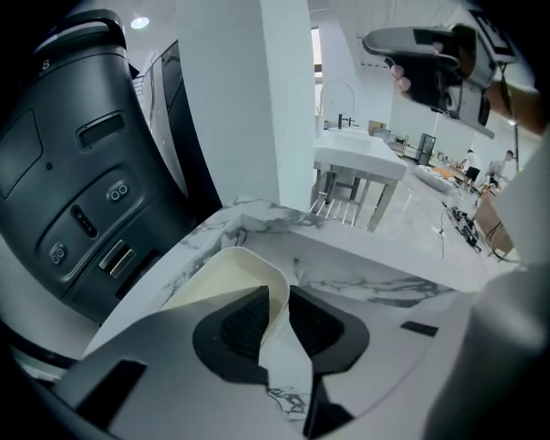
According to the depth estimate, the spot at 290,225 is twelve centimetres from the camera.
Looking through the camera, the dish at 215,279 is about twelve centimetres away.
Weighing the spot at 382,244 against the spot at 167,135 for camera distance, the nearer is the spot at 382,244.
